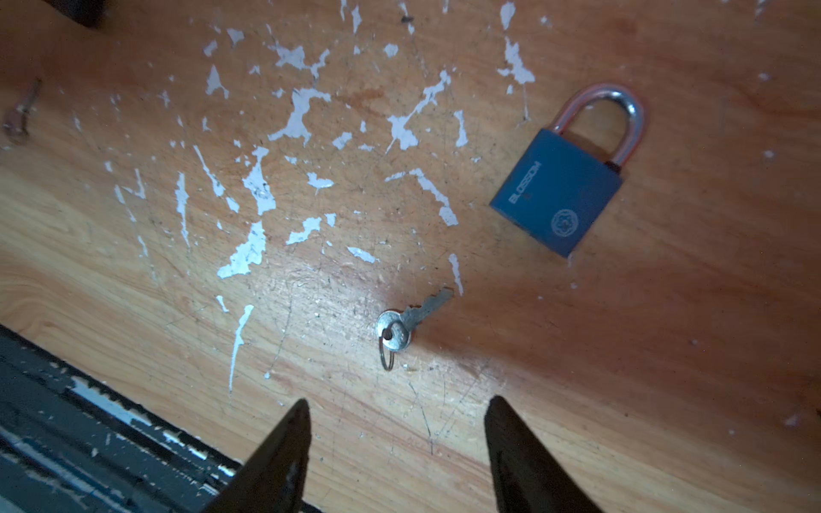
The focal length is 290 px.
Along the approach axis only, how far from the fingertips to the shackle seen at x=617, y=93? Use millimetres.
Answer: Approximately 64 mm
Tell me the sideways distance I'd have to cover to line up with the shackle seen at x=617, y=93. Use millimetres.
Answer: Right: 87 mm
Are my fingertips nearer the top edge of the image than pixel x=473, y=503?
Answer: Yes
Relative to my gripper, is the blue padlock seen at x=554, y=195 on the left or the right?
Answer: Right
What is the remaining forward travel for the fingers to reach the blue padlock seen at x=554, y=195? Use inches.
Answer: Approximately 1.9 in
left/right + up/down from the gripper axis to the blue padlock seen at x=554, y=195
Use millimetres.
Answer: Right: 62 mm / up: 54 mm
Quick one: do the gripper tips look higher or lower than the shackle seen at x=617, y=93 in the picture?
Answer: Lower
